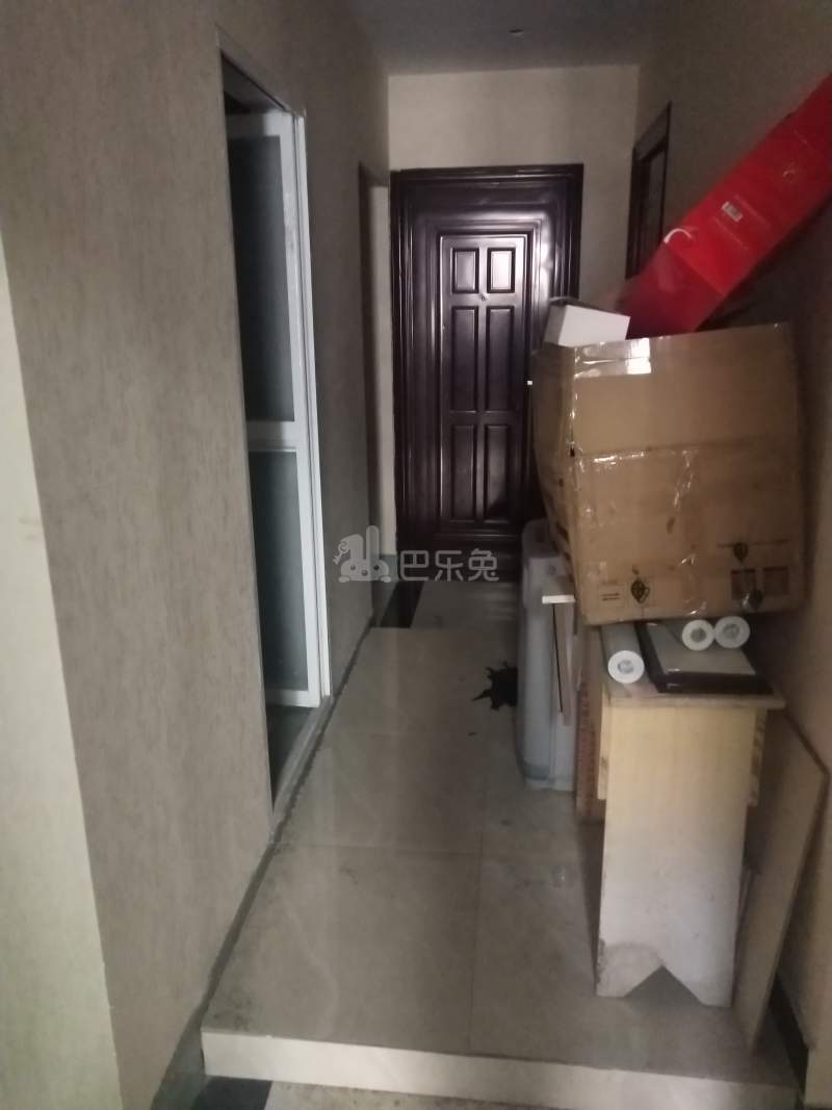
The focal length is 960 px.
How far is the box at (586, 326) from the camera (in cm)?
230.3
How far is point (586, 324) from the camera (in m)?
2.258
